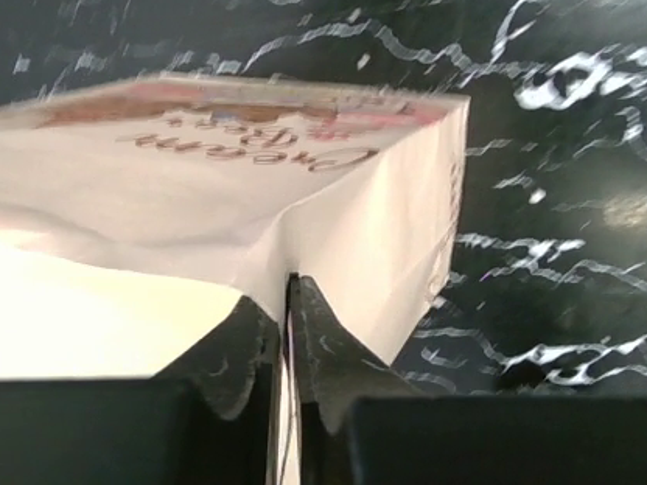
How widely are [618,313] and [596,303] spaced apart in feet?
0.04

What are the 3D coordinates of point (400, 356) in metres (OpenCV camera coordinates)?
(0.051, 0.076, 0.412)

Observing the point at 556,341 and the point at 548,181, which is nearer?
the point at 548,181

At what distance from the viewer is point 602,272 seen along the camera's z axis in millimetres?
344

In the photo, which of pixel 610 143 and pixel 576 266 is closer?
pixel 610 143

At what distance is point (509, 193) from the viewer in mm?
349

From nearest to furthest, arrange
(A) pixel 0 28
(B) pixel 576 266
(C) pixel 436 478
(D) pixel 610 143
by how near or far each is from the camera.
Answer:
1. (C) pixel 436 478
2. (D) pixel 610 143
3. (B) pixel 576 266
4. (A) pixel 0 28

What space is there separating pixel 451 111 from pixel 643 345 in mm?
172

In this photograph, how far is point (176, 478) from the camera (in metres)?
0.03

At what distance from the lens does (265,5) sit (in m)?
0.37

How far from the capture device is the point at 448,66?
1.111 feet

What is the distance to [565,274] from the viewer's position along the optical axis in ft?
1.16

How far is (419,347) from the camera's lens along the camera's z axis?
40.4 cm

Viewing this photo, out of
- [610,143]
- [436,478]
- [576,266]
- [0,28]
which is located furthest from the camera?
[0,28]

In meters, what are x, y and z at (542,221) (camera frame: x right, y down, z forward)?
(0.123, -0.012, 0.347)

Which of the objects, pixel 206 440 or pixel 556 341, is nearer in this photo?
pixel 206 440

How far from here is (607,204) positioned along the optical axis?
0.33m

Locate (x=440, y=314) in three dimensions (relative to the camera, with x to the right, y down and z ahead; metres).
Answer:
(0.074, 0.045, 0.390)

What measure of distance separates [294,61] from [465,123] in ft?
0.37

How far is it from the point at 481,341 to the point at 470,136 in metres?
0.13

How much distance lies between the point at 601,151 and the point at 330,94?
151mm

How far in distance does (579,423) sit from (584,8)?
1.055 feet

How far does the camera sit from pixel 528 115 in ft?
1.09
